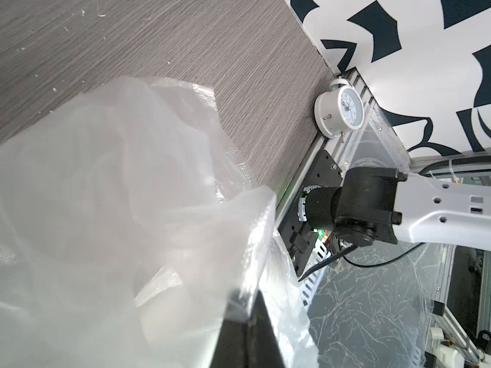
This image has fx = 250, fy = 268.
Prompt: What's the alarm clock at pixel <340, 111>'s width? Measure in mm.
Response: About 91 mm across.

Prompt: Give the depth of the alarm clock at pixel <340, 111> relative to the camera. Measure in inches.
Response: About 16.2 in from the camera.

